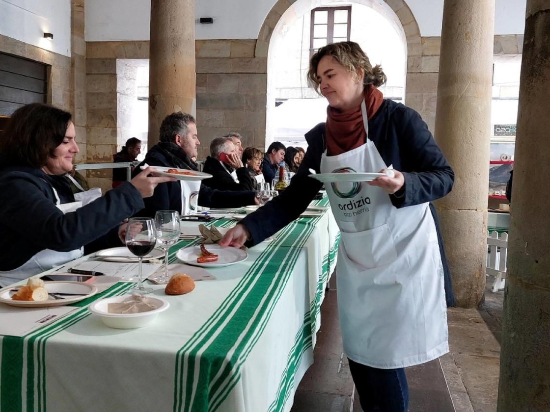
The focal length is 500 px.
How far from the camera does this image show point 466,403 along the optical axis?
3114 mm

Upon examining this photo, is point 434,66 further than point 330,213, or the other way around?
point 434,66

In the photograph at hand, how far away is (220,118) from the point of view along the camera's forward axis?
10.2m

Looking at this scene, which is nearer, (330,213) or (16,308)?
(16,308)

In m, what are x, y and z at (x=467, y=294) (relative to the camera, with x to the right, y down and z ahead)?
(2.01, 0.92, 5.27)

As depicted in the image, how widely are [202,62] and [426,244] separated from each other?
8934mm

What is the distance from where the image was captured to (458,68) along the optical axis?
5.07 m

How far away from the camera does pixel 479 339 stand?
14.5ft

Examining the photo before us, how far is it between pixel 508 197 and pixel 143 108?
1521 centimetres

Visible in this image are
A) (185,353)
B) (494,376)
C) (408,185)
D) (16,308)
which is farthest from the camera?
(494,376)

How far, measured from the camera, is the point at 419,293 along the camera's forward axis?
2.04 m

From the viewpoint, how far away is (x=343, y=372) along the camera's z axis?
342cm

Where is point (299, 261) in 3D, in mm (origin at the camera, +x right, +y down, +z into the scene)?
(104, 238, 2154)

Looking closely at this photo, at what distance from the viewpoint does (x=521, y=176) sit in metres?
1.67

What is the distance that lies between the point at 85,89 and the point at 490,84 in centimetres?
862

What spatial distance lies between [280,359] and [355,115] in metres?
1.06

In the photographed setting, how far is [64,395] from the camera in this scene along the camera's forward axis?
4.11ft

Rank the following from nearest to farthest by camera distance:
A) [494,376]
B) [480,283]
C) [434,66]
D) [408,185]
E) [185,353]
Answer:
1. [185,353]
2. [408,185]
3. [494,376]
4. [480,283]
5. [434,66]

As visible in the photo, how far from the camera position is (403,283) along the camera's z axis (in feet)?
6.66

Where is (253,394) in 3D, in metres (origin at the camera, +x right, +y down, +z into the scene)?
(-0.05, 0.47, 1.25)

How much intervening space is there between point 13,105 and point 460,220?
27.3ft

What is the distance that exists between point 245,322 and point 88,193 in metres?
1.47
